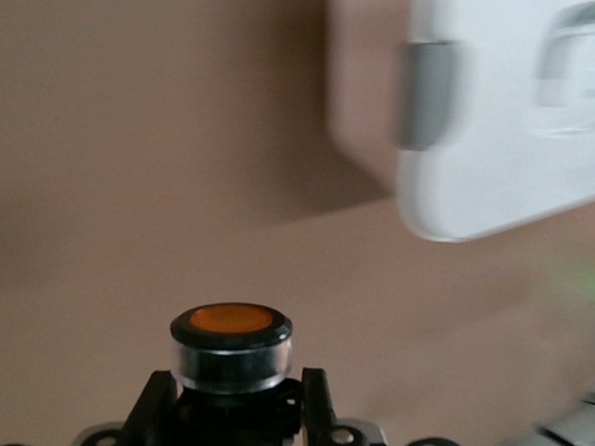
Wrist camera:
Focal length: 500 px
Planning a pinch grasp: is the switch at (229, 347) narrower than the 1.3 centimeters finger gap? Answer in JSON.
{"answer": false}
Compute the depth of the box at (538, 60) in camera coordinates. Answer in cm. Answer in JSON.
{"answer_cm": 33.9}
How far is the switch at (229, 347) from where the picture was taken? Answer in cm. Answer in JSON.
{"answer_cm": 12.6}
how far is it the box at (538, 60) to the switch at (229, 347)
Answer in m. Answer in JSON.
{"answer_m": 0.318}
